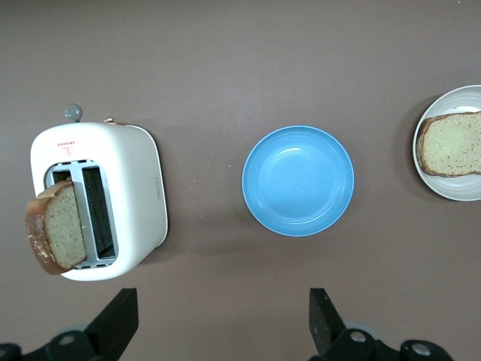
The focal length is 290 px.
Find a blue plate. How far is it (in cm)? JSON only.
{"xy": [297, 176], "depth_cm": 53.5}
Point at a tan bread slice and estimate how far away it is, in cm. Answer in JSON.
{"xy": [52, 218], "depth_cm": 34.4}
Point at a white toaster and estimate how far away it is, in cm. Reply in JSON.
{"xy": [110, 161], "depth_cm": 38.9}
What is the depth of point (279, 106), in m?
0.527
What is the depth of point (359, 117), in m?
0.525
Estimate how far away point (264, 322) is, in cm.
58.1
